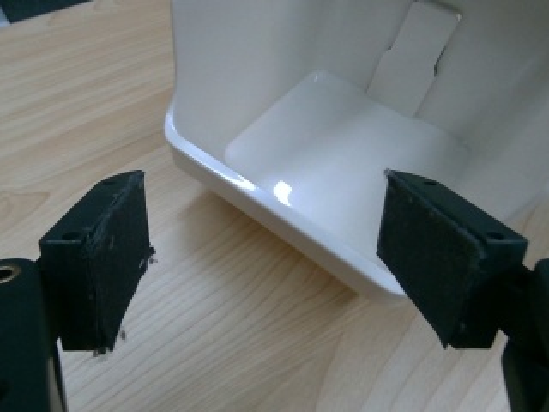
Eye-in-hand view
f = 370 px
Is the drawer at [323, 163] nearer the camera than the spot at pixel [83, 356] is? (Y/N)

N

Is the spot at pixel [446, 115] nearer the camera than the spot at pixel [476, 273] is? (Y/N)

N

Is the spot at pixel [270, 112] nearer the camera than the spot at pixel [343, 258] is? (Y/N)

N

Depth to the spot at pixel [467, 160], please. I need it in centimetres.

24.1 centimetres

Distance of the spot at pixel [11, 153] from the lens (centimetres)?

21.4 centimetres

